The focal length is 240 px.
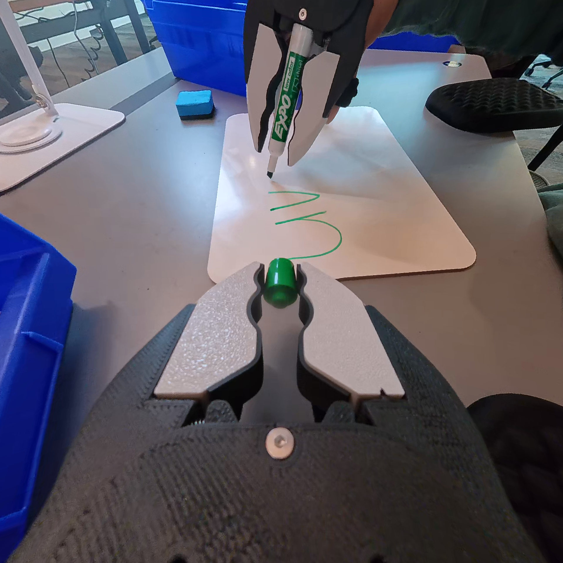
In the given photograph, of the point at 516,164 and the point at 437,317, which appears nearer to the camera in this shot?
the point at 437,317

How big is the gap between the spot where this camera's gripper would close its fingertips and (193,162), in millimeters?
237

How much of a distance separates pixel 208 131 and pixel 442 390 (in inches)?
15.80

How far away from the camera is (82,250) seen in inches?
8.59

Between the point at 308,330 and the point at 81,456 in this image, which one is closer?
the point at 81,456

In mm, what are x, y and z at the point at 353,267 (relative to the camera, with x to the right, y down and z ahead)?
(61, -11, 198)

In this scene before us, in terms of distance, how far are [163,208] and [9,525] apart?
0.234m

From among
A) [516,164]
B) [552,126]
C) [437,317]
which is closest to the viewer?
[437,317]

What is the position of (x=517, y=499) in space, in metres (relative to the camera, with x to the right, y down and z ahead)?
(0.104, 0.096, 0.104)

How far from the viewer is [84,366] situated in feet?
0.522

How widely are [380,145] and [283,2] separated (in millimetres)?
186

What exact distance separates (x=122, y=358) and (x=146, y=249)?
10.0 cm

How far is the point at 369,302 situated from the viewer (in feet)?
0.596

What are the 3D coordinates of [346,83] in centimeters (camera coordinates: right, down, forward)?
(5.2, -15.9, 19.0)

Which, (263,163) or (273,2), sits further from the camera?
(263,163)

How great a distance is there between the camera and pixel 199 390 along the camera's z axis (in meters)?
0.064

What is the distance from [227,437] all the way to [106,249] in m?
0.234

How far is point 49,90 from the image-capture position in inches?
87.90

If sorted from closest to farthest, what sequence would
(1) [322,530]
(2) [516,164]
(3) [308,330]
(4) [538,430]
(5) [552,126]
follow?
(1) [322,530] → (3) [308,330] → (4) [538,430] → (2) [516,164] → (5) [552,126]

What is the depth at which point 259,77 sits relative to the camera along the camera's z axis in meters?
0.208

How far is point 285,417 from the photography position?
140 mm

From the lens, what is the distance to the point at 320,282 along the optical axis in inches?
4.26

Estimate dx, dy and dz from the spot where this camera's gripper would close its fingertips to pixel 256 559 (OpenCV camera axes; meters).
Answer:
(-0.003, 0.052, -0.108)

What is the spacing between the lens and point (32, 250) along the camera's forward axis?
0.148 m

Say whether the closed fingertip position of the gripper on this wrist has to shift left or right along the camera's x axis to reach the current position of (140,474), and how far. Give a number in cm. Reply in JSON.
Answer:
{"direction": "left", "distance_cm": 2.7}

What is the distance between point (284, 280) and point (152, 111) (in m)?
0.442

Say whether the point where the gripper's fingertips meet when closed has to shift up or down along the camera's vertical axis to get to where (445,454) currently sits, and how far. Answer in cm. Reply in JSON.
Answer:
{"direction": "down", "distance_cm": 4.7}
